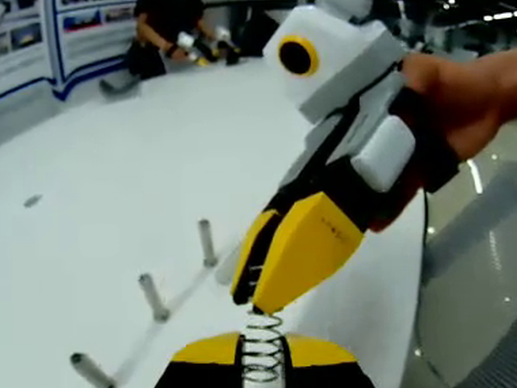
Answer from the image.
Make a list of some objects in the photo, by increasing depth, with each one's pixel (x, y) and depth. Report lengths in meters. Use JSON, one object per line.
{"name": "metal cylinder", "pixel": [160, 314], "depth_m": 0.241}
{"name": "metal cylinder", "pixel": [211, 259], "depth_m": 0.301}

